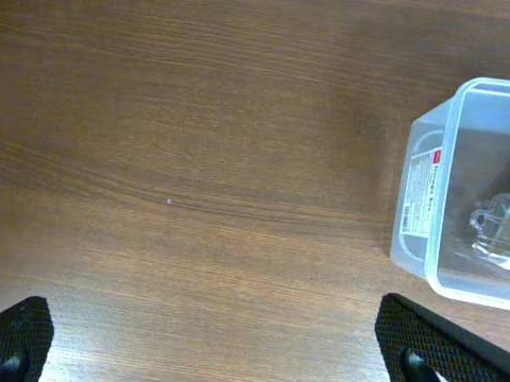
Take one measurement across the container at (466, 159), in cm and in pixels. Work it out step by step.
Physical span ~ 18.1 cm
Opposite edges: (473, 80), (473, 301)
Span in the image = 301 - 80 = 221 px
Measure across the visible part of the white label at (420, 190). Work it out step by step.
Physical span ~ 7.9 cm
Opposite edges: (414, 234), (426, 151)
Span in the image = sqrt((426 - 414)**2 + (234 - 151)**2) = 84 px
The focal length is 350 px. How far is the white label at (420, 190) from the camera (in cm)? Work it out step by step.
Distance = focal length * physical span / span in the image = 350 * 7.9 / 84 = 32.9 cm
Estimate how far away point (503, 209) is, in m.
0.36
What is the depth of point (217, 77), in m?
0.40
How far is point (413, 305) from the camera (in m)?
0.08
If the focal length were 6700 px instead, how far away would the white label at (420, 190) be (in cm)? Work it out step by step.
Distance = focal length * physical span / span in the image = 6700 * 7.9 / 84 = 630.1 cm
